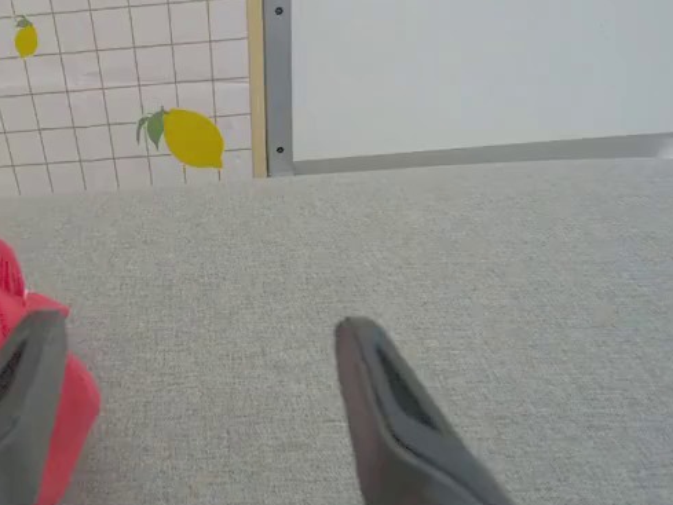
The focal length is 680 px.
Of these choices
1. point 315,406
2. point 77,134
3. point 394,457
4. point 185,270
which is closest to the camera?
point 394,457

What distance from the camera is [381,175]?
44.9 cm

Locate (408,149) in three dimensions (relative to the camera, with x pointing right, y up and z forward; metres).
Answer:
(0.110, 0.163, 1.144)

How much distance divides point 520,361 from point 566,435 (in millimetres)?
39

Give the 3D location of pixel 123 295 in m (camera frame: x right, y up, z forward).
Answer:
(-0.098, -0.020, 0.307)

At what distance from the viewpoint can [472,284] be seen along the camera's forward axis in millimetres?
329

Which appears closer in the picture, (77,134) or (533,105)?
(77,134)

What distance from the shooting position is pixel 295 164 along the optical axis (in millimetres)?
1135

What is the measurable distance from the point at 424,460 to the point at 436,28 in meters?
1.04

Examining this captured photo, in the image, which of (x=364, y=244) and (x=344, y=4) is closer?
(x=364, y=244)

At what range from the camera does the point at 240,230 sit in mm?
369

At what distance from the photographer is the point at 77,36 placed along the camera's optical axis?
2.678 ft

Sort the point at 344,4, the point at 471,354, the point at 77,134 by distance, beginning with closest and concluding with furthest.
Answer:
the point at 471,354, the point at 77,134, the point at 344,4

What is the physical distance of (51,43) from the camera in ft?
2.67

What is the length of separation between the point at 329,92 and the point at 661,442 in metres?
0.89

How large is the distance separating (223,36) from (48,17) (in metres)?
0.22

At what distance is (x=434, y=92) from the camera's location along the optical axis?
1.11 m

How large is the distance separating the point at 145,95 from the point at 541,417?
73.7cm

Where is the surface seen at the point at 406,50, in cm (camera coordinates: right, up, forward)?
(10.0, 29.9, 106.8)

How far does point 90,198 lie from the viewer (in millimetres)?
408

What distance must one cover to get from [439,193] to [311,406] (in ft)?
0.68

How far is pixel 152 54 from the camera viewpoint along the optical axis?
2.768ft

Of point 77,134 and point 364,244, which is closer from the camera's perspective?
point 364,244
